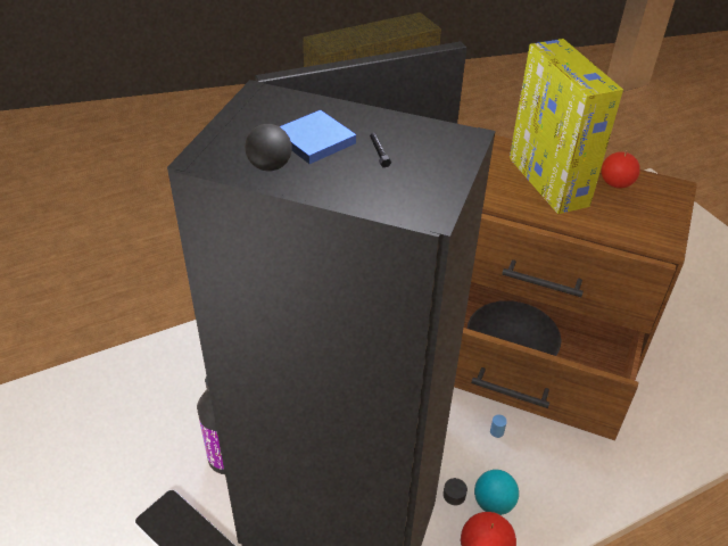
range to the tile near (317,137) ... 68.5 cm
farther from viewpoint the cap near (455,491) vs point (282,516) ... The cap near (455,491)
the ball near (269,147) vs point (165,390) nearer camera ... The ball near (269,147)
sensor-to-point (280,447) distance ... 89.6 cm
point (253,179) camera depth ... 65.3 cm
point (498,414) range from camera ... 125.8 cm
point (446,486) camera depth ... 117.3 cm
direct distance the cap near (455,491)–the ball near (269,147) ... 72.2 cm
